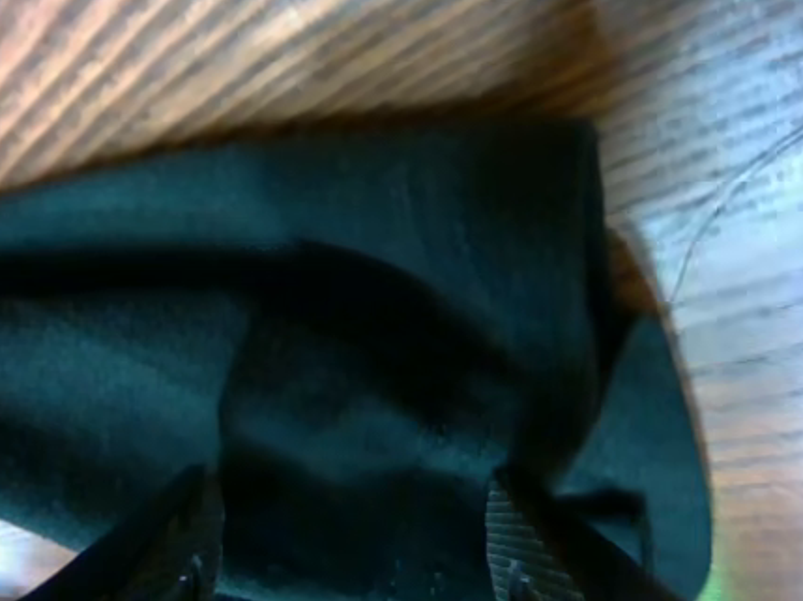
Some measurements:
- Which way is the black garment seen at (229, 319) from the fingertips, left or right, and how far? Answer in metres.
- 0.022m left.
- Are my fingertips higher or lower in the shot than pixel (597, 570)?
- Higher.
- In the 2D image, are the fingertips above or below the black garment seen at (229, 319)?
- Below.
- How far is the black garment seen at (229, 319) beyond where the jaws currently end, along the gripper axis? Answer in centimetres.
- 2.3cm.
